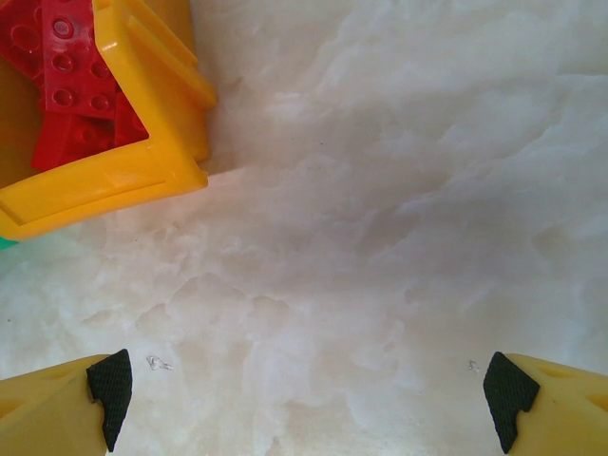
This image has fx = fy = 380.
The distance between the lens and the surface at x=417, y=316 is 0.158 meters.
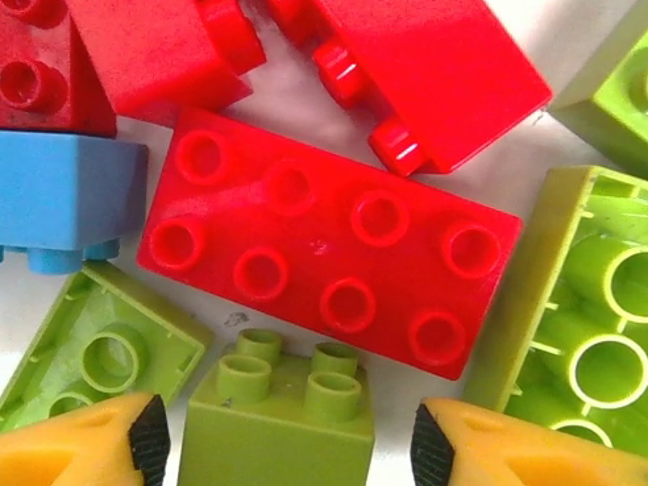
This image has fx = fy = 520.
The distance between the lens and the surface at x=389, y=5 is 0.076 meters.
